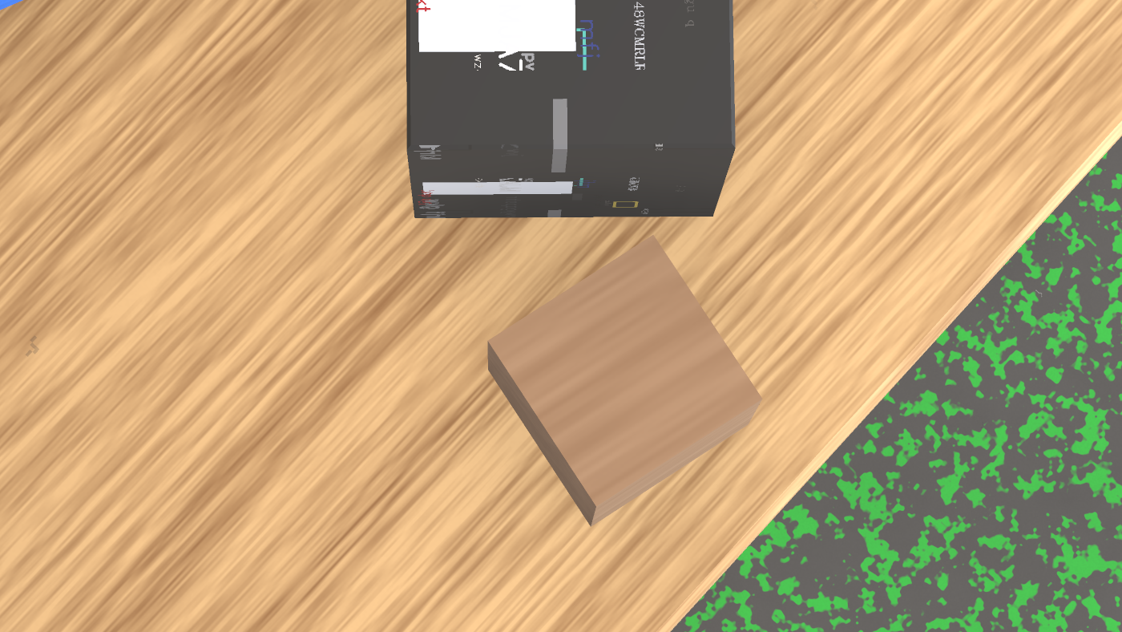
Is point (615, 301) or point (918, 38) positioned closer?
point (615, 301)

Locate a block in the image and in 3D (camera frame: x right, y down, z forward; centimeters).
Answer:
[622, 380], at (1.3, 1.3, 72.3)

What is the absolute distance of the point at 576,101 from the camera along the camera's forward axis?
0.699 metres

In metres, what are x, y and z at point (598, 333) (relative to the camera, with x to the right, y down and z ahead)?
(0.008, 0.004, 0.724)

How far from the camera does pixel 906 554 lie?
139.3 centimetres

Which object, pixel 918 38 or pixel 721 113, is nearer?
pixel 721 113

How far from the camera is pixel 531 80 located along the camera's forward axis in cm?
69.9

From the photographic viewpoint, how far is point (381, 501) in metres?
0.759

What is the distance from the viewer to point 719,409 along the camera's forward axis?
72.2 cm

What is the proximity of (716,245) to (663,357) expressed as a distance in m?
0.053

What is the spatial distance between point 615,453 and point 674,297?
0.035 meters

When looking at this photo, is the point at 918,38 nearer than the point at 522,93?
No

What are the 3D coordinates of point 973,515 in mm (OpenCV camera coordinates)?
(165, 80, 1396)

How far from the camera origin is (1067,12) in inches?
30.69

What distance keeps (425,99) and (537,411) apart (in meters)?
0.071

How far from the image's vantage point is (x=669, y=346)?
2.376 ft

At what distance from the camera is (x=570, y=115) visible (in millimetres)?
698

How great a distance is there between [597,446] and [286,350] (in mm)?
83
